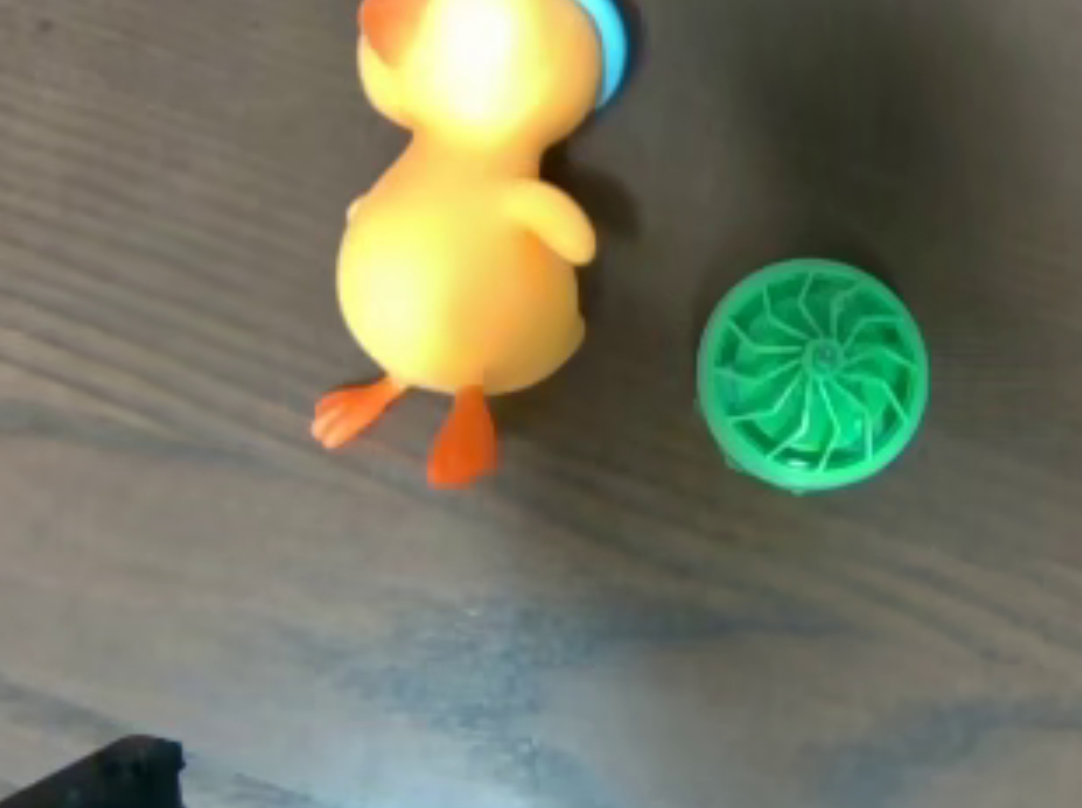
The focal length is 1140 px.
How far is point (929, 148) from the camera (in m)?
0.291
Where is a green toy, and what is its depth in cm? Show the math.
Position in the image: (814, 348)
Edges: (812, 260), (812, 491)
Apparent size = 491 - 260 = 231 px
Real size: about 5.2 cm
Depth = focal length * real size / apparent size = 1140 * 5.2 / 231 = 25.7 cm
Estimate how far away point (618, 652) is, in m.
0.264
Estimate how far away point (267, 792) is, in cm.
25.2
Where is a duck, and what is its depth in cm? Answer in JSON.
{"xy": [491, 43], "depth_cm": 23.6}
